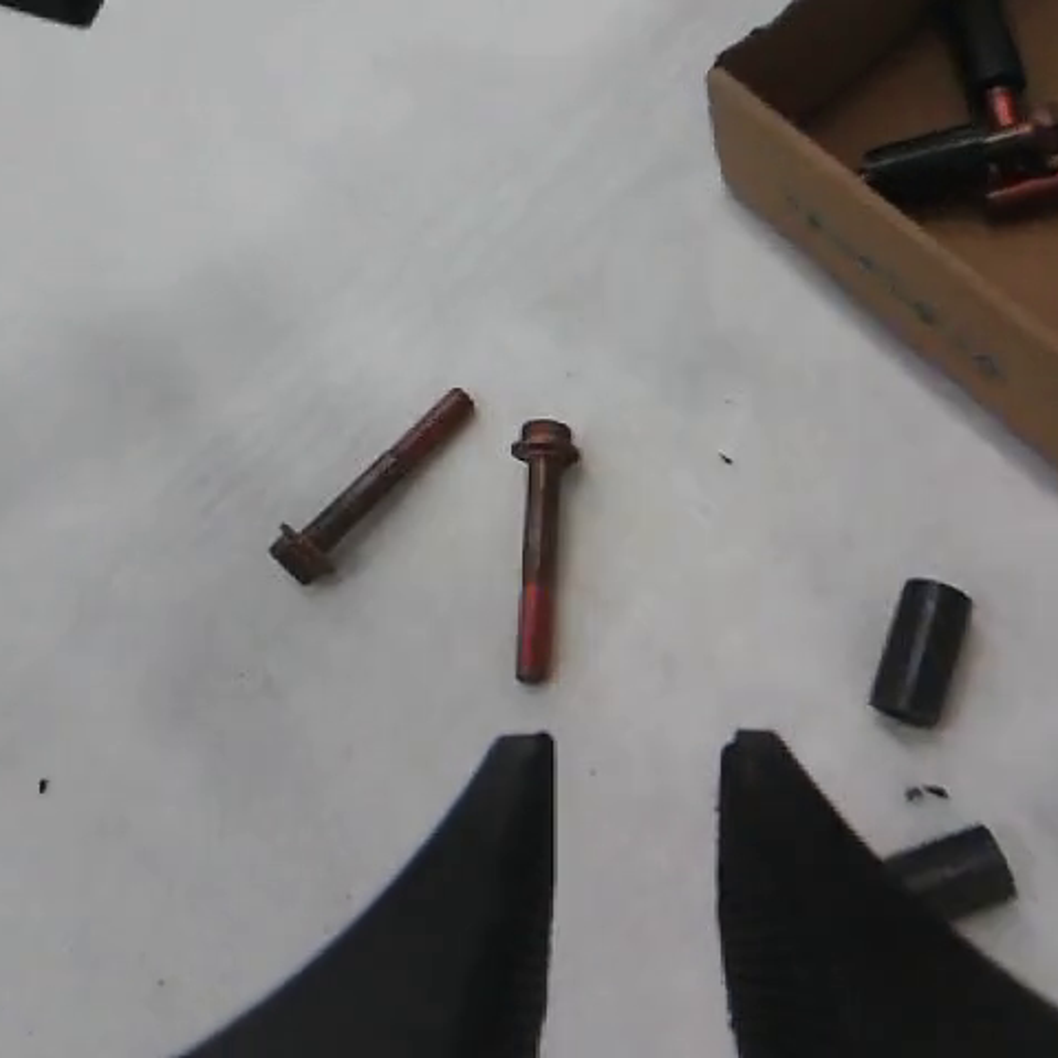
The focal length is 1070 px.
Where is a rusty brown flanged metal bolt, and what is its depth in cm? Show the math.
Position in the image: (303, 552)
Edges: (285, 567), (462, 425)
Size in the image = √((462 − 285)² + (567 − 425)²) = 227 px
Real size ≈ 6.6 cm
Depth = focal length × real size ÷ size in the image = 1070 × 6.6 ÷ 227 = 31.1 cm
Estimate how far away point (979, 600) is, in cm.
28.6
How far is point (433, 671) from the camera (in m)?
0.302
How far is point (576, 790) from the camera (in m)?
0.284
